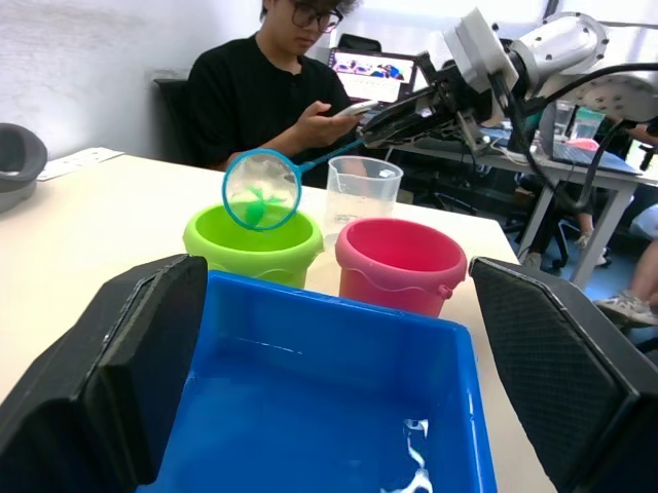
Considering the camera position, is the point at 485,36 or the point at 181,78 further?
the point at 181,78

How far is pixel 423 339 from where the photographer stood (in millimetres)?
269

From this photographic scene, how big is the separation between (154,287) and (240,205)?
0.28 metres

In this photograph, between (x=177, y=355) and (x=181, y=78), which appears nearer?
(x=177, y=355)

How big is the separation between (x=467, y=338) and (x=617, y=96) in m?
0.25

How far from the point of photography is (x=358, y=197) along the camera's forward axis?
1.463ft

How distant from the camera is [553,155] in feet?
3.86

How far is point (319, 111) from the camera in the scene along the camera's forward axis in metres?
0.89

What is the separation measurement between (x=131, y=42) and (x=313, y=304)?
810mm

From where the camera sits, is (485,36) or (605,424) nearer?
(605,424)

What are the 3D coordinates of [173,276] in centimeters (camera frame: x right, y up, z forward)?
(-2.8, -0.6, 7.4)

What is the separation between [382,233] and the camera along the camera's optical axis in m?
0.37

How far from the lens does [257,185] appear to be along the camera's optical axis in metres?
0.35

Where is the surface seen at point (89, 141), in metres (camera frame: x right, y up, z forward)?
(-0.454, 0.200, 0.775)

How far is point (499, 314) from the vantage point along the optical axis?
85mm

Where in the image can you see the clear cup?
(361, 194)

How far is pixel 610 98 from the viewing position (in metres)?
0.33

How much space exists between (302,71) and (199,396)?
3.006 feet
